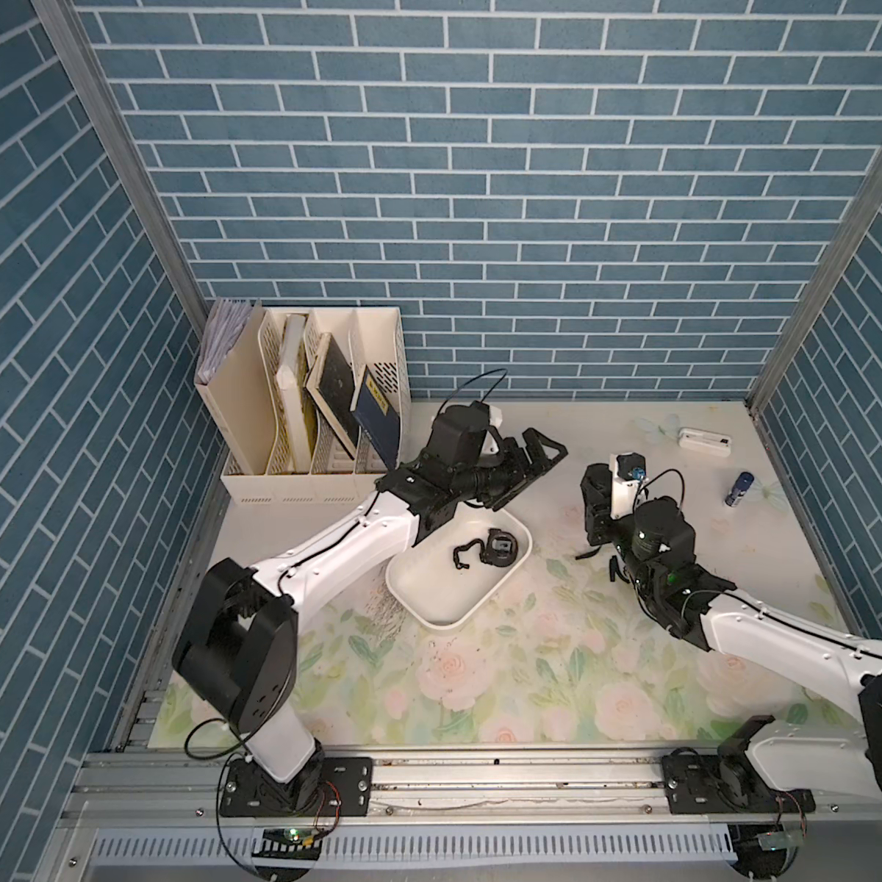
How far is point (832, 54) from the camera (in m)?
0.758
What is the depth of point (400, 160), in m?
0.867
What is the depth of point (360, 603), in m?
0.931
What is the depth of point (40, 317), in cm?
69.7
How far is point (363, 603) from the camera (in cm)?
93.1
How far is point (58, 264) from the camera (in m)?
0.724
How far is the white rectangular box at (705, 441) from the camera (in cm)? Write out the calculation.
True span ~ 11.5 cm
Endpoints: (678, 435), (732, 447)
Span in the image = sqrt((732 - 678)**2 + (447 - 435)**2) = 55 px
Focal length ~ 540 px
Distance from the camera = focal length * true span / span in the image = 540 * 11.5 / 55 = 112.9 cm
